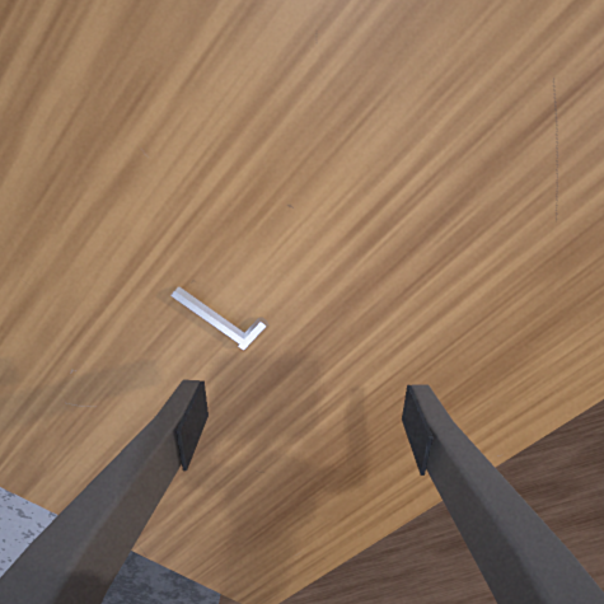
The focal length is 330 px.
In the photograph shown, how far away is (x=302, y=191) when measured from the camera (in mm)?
155

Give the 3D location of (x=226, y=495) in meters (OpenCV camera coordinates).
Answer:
(-0.054, 0.139, 0.245)

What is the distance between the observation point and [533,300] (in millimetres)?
178

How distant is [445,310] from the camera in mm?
181

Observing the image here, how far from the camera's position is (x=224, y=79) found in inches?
5.37

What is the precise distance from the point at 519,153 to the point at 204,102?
0.14 meters

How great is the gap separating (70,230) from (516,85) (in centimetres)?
21.8

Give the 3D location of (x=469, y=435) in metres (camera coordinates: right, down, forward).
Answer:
(0.112, 0.088, 0.219)

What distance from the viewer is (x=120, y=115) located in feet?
0.47

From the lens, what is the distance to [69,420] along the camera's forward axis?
0.22 meters

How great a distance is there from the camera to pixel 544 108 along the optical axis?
0.456ft

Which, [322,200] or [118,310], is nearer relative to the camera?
[322,200]

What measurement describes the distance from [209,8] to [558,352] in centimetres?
24.9

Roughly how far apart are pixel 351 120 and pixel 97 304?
0.532 ft

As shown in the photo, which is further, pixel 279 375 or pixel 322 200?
pixel 279 375

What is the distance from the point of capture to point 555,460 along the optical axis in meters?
0.51
